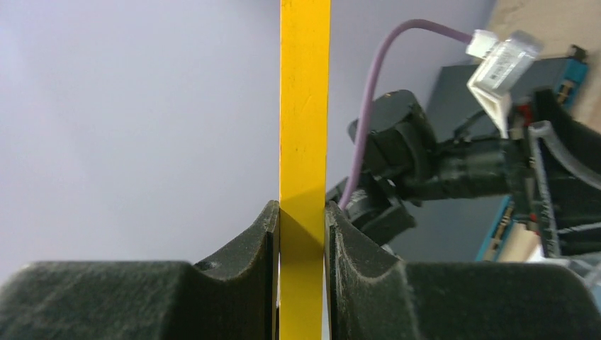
If you measured from the camera, how much farther would the surface at (32, 228) be than the surface at (558, 309)? Answer in metres. Reply in plain English. -> Approximately 0.600 metres.
Distance from camera to the surface at (3, 138) minus distance to the surface at (587, 115): what is it? Answer in metres. Reply in plain English. -> It's 0.133 metres deeper.
depth from camera for the surface at (543, 228)
Answer in metres. Reply in plain English. -> Looks like 0.221 metres.
the depth at the surface at (23, 39)? Answer in metres. Reply in plain English. -> Close to 0.538 metres.
camera to the surface at (217, 21) distance pls
Answer in metres. Reply in plain English. -> Roughly 0.593 metres.
